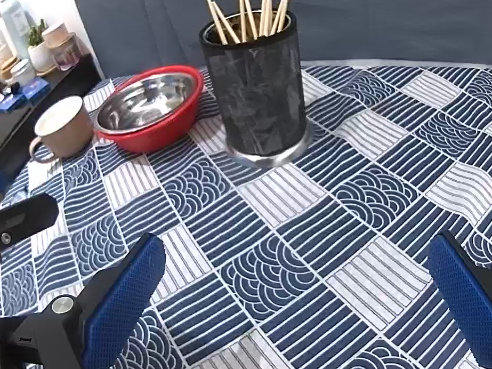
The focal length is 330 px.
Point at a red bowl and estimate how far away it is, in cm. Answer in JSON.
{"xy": [161, 134], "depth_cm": 40.9}
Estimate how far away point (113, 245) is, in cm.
33.1
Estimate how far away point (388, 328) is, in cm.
24.0
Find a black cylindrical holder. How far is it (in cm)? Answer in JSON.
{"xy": [256, 78], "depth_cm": 32.6}
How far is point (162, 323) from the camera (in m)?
0.260
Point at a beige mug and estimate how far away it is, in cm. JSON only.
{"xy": [63, 127], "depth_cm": 41.7}
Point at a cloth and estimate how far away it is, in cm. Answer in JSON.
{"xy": [297, 336], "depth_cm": 24.6}
